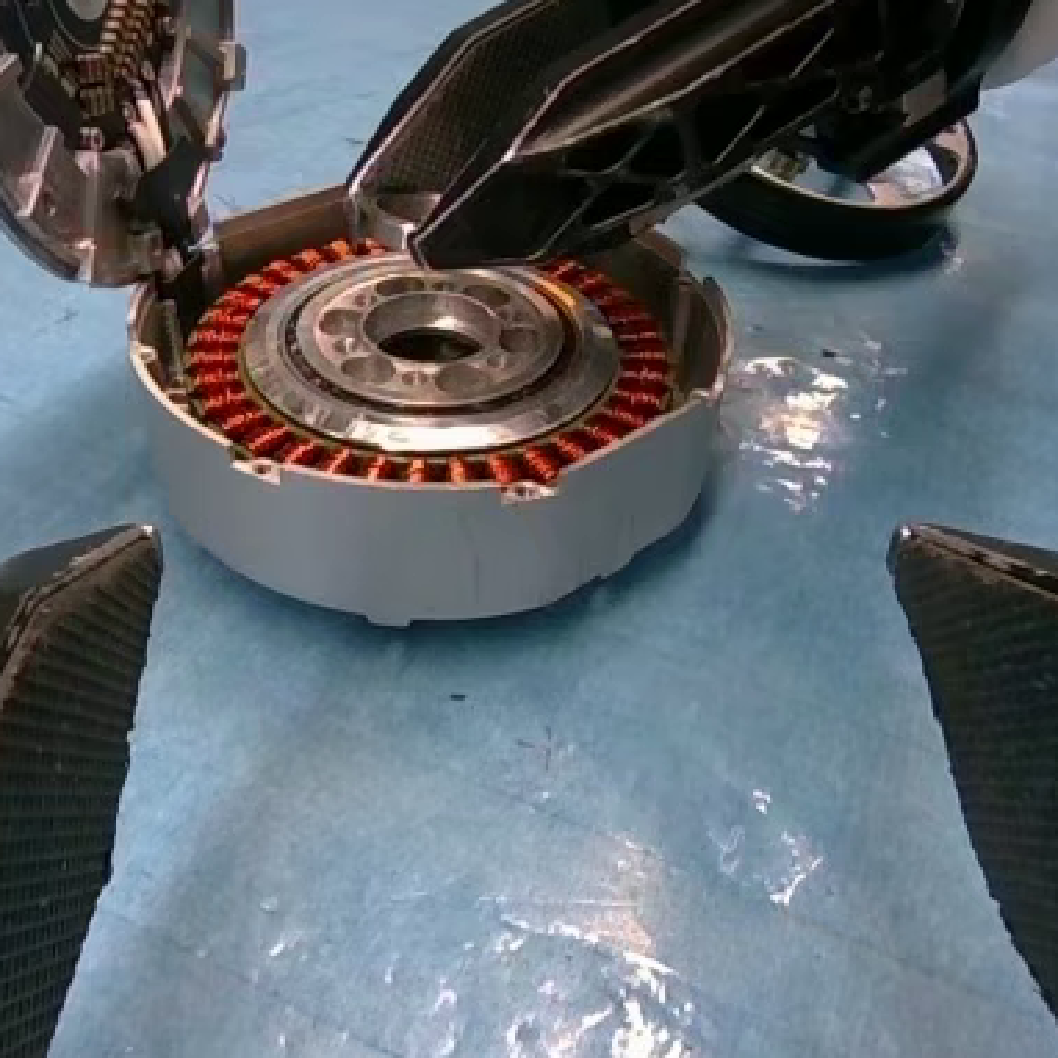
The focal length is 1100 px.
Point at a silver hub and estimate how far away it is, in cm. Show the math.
Position in the image: (375, 353)
Edges: (244, 335), (610, 380)
Size in the image = √((610 - 244)² + (380 - 335)²) = 369 px
Physical size ≈ 5.7 cm
Depth = focal length × physical size / size in the image = 1100 × 5.7 / 369 = 17.0 cm
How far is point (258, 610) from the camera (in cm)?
15.9
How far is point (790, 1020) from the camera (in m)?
0.12
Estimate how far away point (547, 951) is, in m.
0.12
